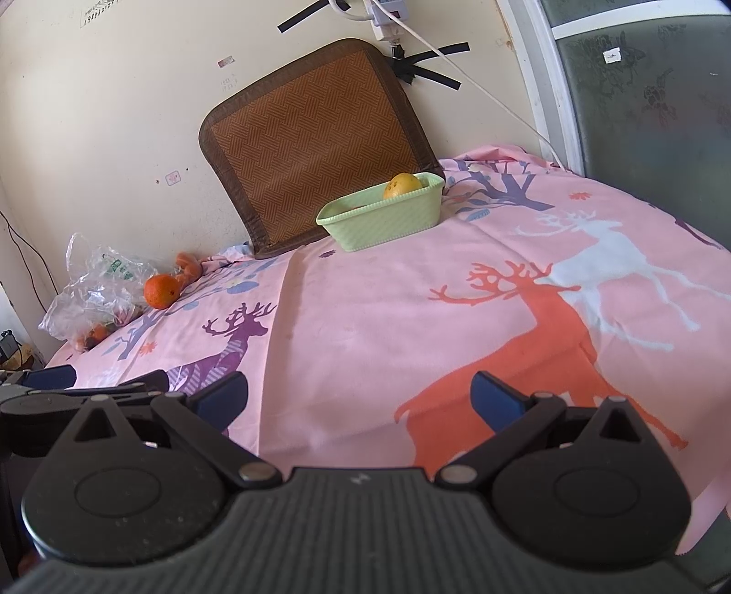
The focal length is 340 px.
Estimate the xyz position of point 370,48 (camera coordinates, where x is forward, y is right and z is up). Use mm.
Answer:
(505, 26, 442)

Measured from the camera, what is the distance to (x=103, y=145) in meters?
0.552

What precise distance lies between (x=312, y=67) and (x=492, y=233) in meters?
0.445

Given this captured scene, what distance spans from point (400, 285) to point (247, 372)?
157 millimetres

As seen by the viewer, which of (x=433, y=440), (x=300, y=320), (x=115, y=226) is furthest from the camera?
(x=115, y=226)

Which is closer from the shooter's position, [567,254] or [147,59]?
[567,254]

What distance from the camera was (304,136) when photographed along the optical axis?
576 millimetres

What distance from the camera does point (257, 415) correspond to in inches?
8.73

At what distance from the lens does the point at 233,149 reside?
581mm

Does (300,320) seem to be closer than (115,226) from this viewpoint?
Yes

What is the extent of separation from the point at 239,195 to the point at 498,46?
609 millimetres

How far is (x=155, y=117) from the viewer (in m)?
0.544

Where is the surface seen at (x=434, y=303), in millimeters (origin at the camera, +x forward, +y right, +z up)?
(271, 63, -9)

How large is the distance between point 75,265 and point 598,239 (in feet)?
2.758

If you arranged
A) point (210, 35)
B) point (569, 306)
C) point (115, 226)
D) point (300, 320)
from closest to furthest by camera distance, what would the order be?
point (569, 306) < point (300, 320) < point (210, 35) < point (115, 226)

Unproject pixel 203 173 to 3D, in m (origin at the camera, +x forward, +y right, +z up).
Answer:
(0.609, -0.308, 0.239)

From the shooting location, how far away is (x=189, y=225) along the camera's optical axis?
65.5 centimetres

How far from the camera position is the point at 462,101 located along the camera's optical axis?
0.567 meters

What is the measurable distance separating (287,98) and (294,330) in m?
0.456

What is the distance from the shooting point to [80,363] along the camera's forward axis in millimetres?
461

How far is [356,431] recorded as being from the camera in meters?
0.191

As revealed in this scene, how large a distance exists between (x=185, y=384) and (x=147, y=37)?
0.697 metres

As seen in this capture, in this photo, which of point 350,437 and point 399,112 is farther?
point 399,112
